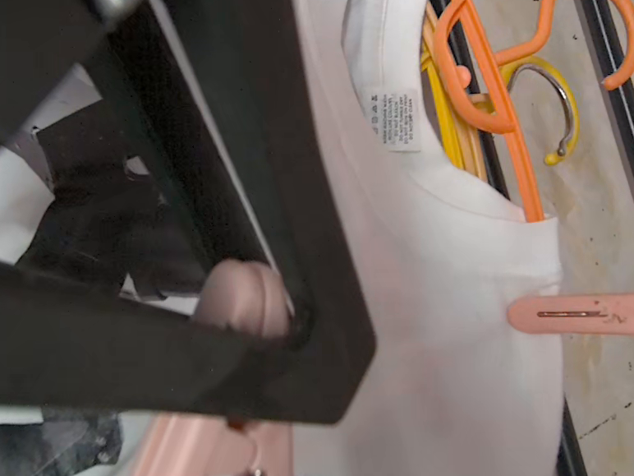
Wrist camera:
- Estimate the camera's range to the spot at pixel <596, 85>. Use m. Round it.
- I'd estimate 0.51 meters.
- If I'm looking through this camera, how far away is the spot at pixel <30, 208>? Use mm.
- 190 millimeters, roughly.
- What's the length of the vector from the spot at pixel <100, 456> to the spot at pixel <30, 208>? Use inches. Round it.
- That's roughly 3 inches.
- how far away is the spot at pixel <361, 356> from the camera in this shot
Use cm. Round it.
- The camera is 9 centimeters from the spot at pixel <361, 356>.
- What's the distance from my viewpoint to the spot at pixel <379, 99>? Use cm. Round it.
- 27 centimeters from the camera.
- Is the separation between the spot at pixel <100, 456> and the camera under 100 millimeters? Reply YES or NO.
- NO
